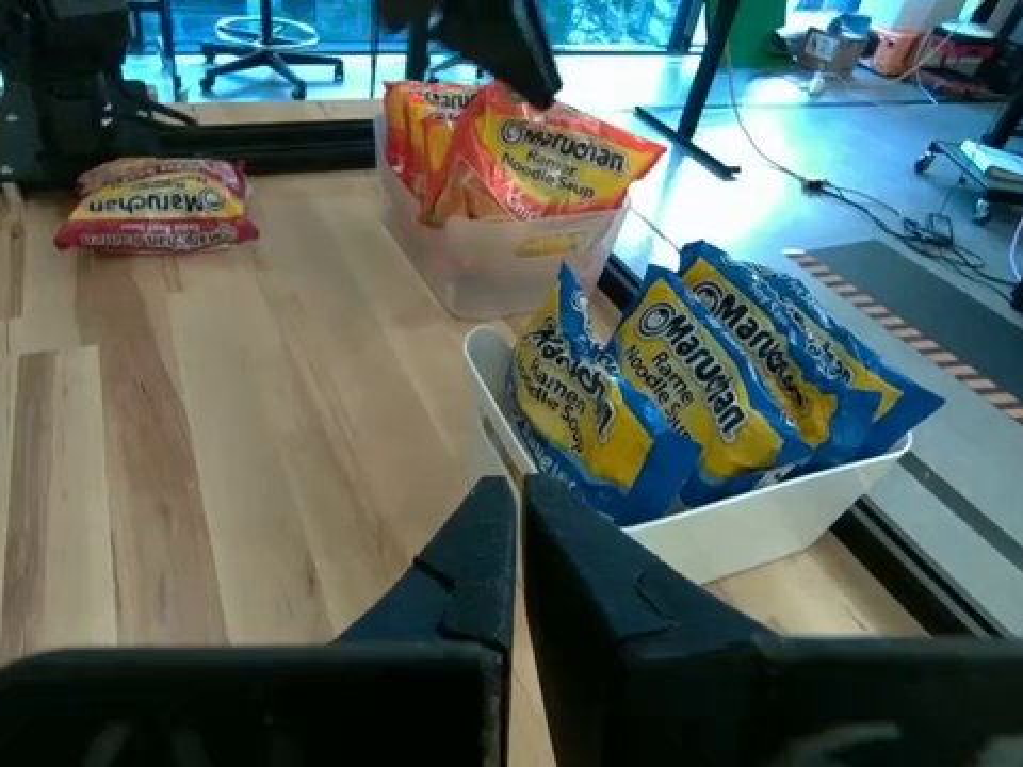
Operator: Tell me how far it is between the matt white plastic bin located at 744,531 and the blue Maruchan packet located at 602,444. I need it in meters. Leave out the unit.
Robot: 0.090
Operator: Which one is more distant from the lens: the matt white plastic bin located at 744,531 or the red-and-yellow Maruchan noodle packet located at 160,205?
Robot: red-and-yellow Maruchan noodle packet
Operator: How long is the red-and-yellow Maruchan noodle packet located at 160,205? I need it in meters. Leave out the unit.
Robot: 0.114
